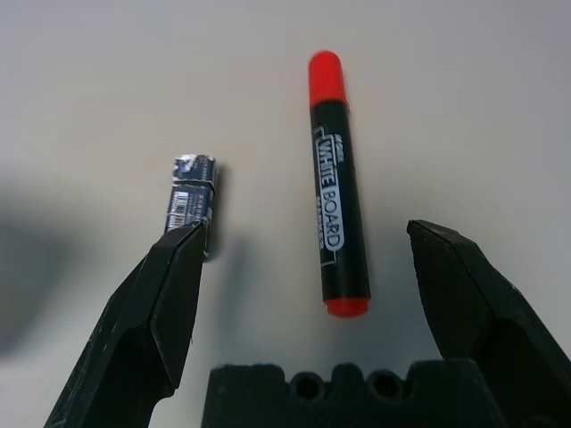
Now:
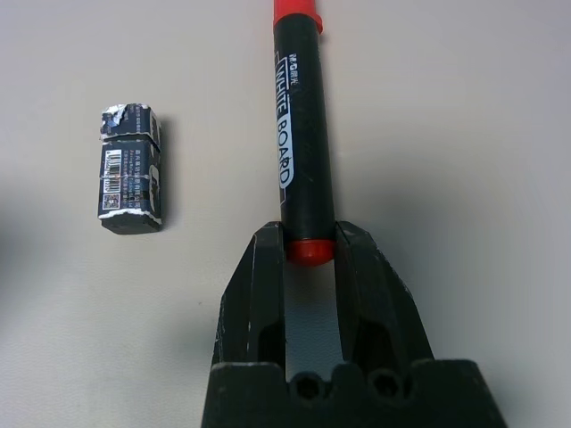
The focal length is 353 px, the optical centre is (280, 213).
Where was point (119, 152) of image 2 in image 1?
[186, 194]
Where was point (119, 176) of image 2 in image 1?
[183, 214]
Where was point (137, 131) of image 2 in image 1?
[203, 179]
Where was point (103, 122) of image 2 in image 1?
[176, 167]
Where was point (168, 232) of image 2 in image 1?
[213, 264]
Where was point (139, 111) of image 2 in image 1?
[206, 162]
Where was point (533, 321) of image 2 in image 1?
hidden
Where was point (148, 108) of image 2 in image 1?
[214, 160]
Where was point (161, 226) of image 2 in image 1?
[207, 258]
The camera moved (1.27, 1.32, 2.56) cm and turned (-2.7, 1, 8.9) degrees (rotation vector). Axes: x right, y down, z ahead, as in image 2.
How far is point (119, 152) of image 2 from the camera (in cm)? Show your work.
Same point in image 1: (186, 194)
Lens distortion: small
Without the rotation = (186, 194) rotated by (2.7, -1, -8.9) degrees = (176, 193)
Disparity in x = 176 − 119 = 57 px
Pixels from centre = 176 − 280 = -104 px
Depth = (focal length × move right − pixels from centre × move ahead) ÷ disparity = (353 × 1.27 − (-104) × 2.56) ÷ 57 = (448.31 − (-266.24)) ÷ 57 = 714.55 ÷ 57 = 12.5 cm
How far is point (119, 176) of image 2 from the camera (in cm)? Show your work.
Same point in image 1: (183, 214)
Lens distortion: small
Without the rotation = (183, 214) rotated by (2.7, -1, -8.9) degrees = (176, 213)
Disparity in x = 176 − 119 = 57 px
Pixels from centre = 176 − 280 = -104 px
Depth = (focal length × move right − pixels from centre × move ahead) ÷ disparity = (353 × 1.27 − (-104) × 2.56) ÷ 57 = (448.31 − (-266.24)) ÷ 57 = 714.55 ÷ 57 = 12.5 cm
